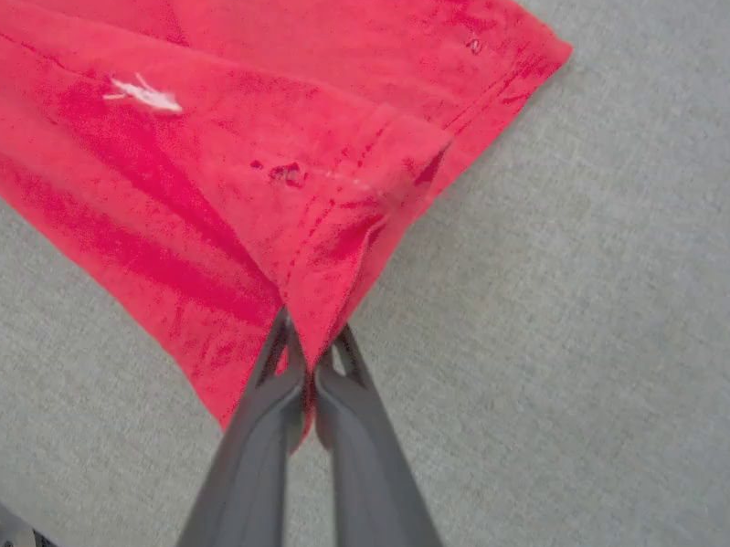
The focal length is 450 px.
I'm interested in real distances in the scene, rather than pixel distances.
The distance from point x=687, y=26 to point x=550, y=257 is 133mm.
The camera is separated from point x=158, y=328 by 175mm.
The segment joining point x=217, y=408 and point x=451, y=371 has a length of 95mm.
